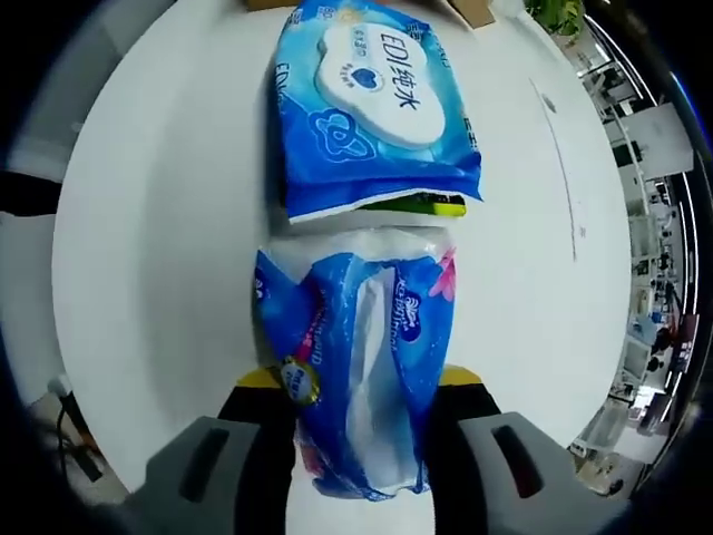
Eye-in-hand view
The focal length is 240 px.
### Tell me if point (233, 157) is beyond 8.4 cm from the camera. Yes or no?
Yes.

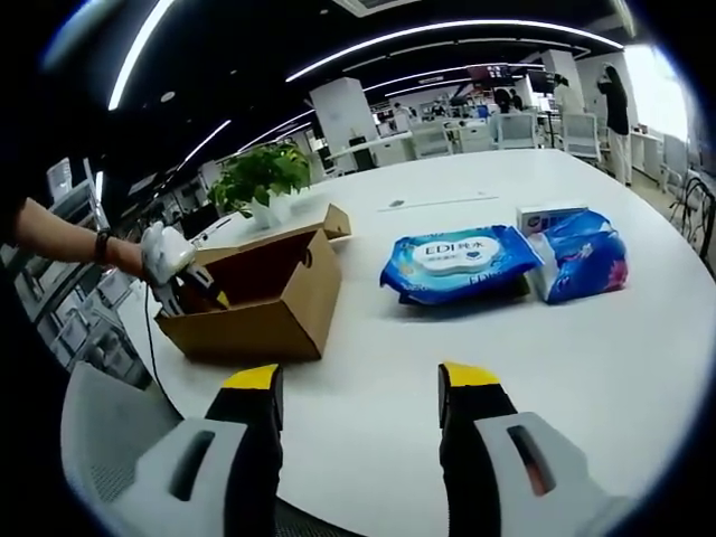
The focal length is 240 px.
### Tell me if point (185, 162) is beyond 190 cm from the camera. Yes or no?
Yes.

